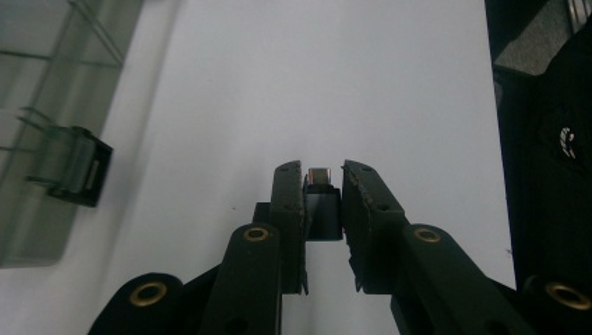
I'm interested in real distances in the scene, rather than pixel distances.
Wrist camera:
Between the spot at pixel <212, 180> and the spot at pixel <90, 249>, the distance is six centimetres.
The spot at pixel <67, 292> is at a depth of twelve centimetres.
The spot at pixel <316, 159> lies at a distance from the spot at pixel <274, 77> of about five centimetres.
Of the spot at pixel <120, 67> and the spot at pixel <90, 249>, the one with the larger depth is the spot at pixel <120, 67>.
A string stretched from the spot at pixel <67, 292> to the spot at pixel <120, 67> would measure ten centimetres.
